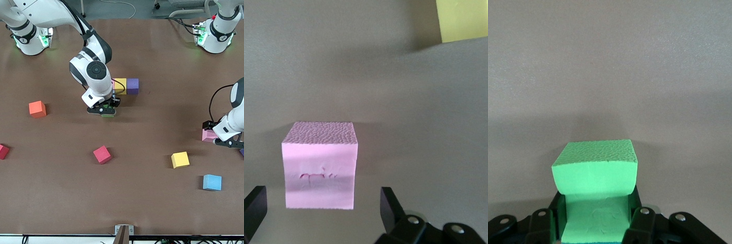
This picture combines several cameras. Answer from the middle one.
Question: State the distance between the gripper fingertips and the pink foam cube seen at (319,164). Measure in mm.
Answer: 28 mm

